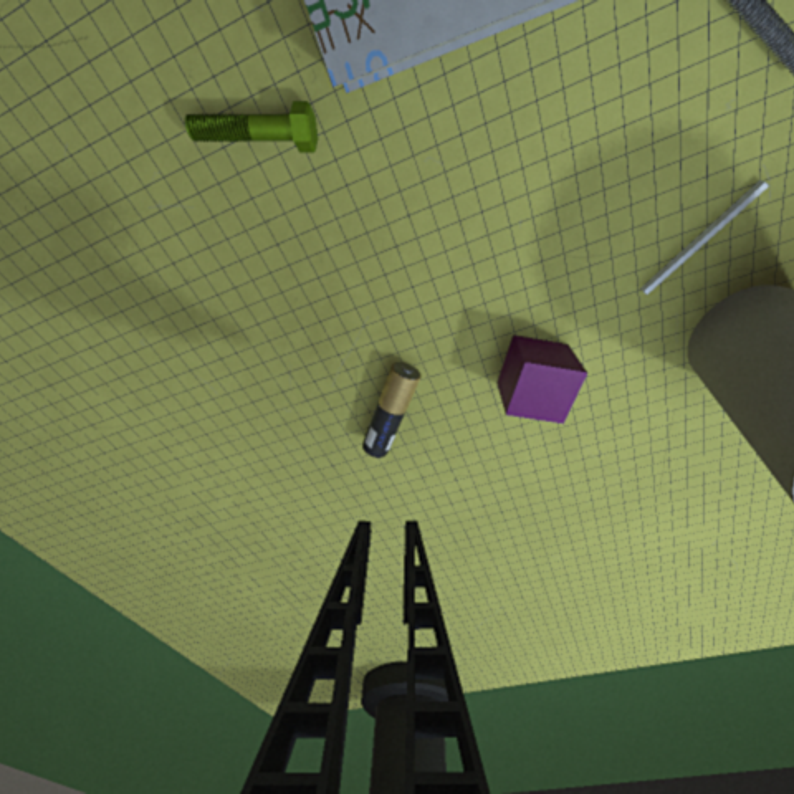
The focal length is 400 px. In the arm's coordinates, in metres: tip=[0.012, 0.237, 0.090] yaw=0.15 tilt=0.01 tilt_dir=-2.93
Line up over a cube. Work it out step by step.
Cube: at (540, 379)
Spot straight below the gripper: (397, 416)
Gap right in the image: about 0.059 m
Gap up in the image: about 0.028 m
Image right, in the arm's axes = (cos(yaw), sin(yaw)) = (cos(0.15), sin(0.15)) = (0.989, 0.149)
Image up, in the arm's axes = (-sin(yaw), cos(yaw)) = (-0.149, 0.989)
Move = gap right * image right + gap up * image up = 0.059 * (0.989, 0.149) + 0.028 * (-0.149, 0.989) = (0.054, 0.036) m
Goal = tip + move = (0.012, 0.237) + (0.054, 0.036) = (0.066, 0.273) m
Distance to move = sqrt(0.054^2 + 0.036^2) = 0.065 m
Lined up already (within 0.02 m)? 0.065 >= 0.02, so no
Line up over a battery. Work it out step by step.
Battery: at (391, 409)
Spot straight below the gripper: (397, 416)
Gap right in the image: about -0.003 m
Gap up in the image: about 0.005 m
Image right, in the arm's axes = (cos(yaw), sin(yaw)) = (cos(0.15), sin(0.15)) = (0.989, 0.149)
Image up, in the arm's axes = (-sin(yaw), cos(yaw)) = (-0.149, 0.989)
Move = gap right * image right + gap up * image up = -0.003 * (0.989, 0.149) + 0.005 * (-0.149, 0.989) = (-0.004, 0.004) m
Goal = tip + move = (0.012, 0.237) + (-0.004, 0.004) = (0.008, 0.241) m
Distance to move = sqrt((-0.004)^2 + 0.004^2) = 0.006 m
Lined up already (within 0.02 m)? 0.006 < 0.02, so yes
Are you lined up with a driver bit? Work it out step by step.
Driver bit: at (705, 235)
Spot straight below the gripper: (397, 416)
Gap right in the image: about 0.119 m
Gap up in the image: about 0.078 m
Image right, in the arm's axes = (cos(yaw), sin(yaw)) = (cos(0.15), sin(0.15)) = (0.989, 0.149)
Image up, in the arm's axes = (-sin(yaw), cos(yaw)) = (-0.149, 0.989)
Move = gap right * image right + gap up * image up = 0.119 * (0.989, 0.149) + 0.078 * (-0.149, 0.989) = (0.106, 0.095) m
Goal = tip + move = (0.012, 0.237) + (0.106, 0.095) = (0.118, 0.332) m
Distance to move = sqrt(0.106^2 + 0.095^2) = 0.142 m
Lined up (within 0.02 m)? 0.142 >= 0.02, so no
